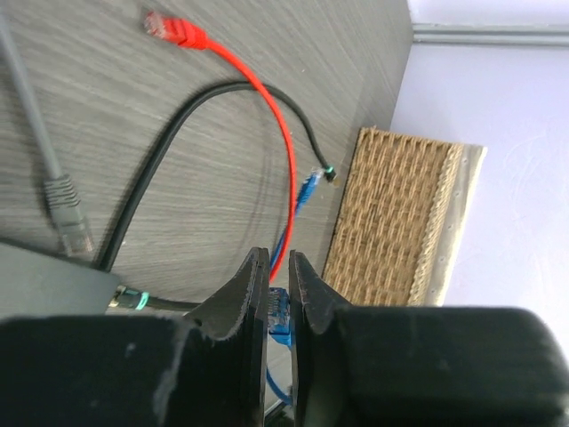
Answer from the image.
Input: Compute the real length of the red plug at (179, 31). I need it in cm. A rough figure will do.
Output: Looks like 4 cm.
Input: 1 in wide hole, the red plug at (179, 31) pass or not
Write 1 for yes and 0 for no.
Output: 1
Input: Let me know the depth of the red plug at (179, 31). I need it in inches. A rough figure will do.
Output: It's roughly 8 in from the lens.
